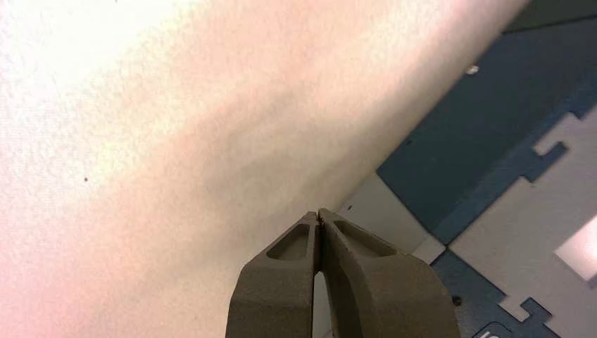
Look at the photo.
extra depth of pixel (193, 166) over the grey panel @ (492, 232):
74 mm
